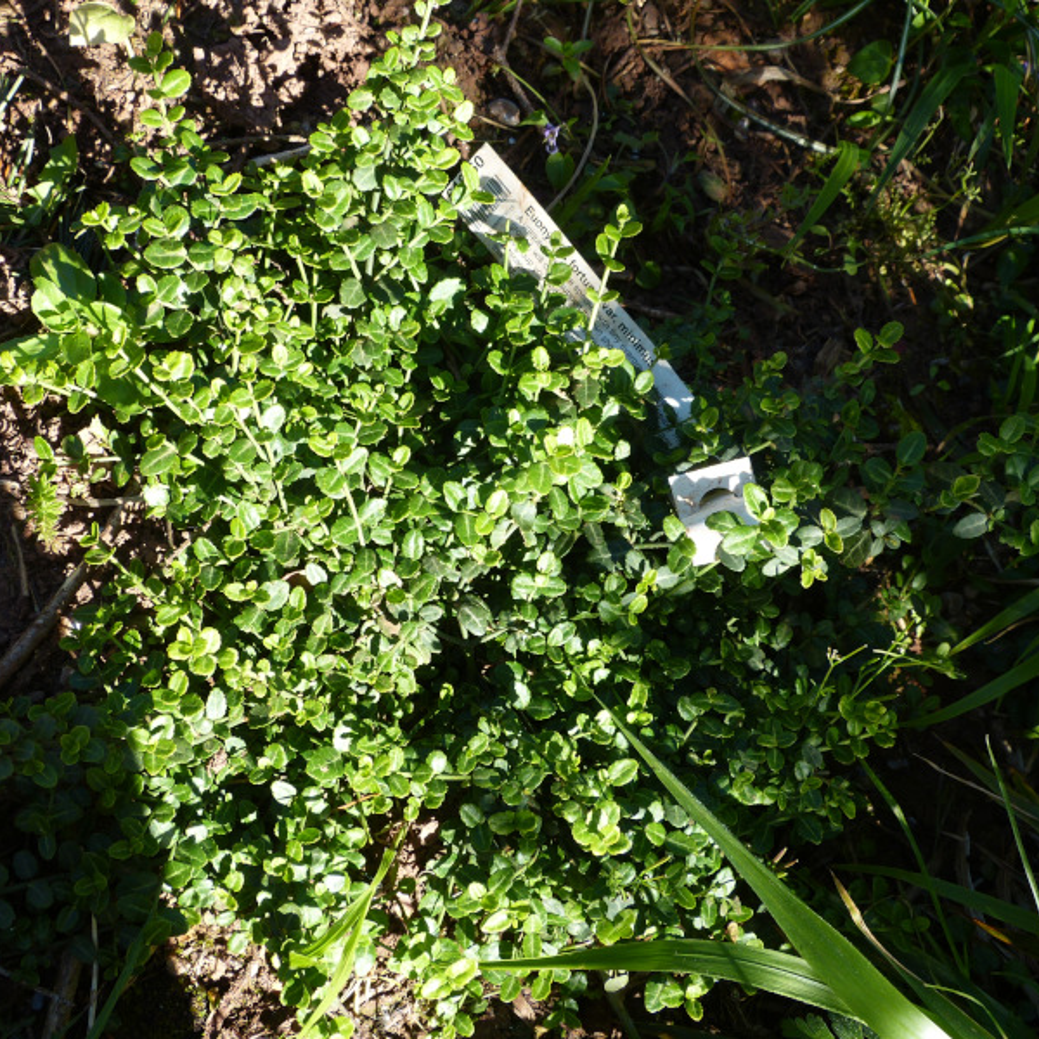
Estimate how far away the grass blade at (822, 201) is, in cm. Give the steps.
Edges: (848, 141), (793, 249)
Physical size ≈ 6.0 cm
Size in the image = √((848 - 793)² + (249 - 141)²) = 121 px
Focal length ≈ 1720 px
Depth = focal length · physical size / size in the image = 1720 · 6.0 / 121 = 85.3 cm
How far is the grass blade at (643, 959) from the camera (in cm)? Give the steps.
Edges: (480, 964), (853, 1012)
Physical size ≈ 12.7 cm
Size in the image = √((853 - 480)² + (1012 - 964)²) = 376 px
Depth = focal length · physical size / size in the image = 1720 · 12.7 / 376 = 58.1 cm
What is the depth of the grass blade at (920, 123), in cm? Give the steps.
Edges: (968, 62), (873, 192)
Physical size ≈ 8.1 cm
Size in the image = √((968 - 873)² + (192 - 62)²) = 161 px
Depth = focal length · physical size / size in the image = 1720 · 8.1 / 161 = 86.5 cm
